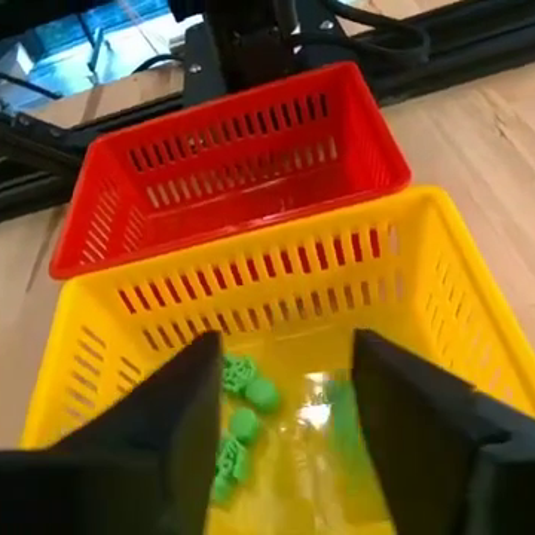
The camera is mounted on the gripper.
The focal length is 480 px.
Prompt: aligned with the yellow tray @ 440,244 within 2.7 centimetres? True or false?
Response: False

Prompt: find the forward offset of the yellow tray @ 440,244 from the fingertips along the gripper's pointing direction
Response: ~6.4 centimetres

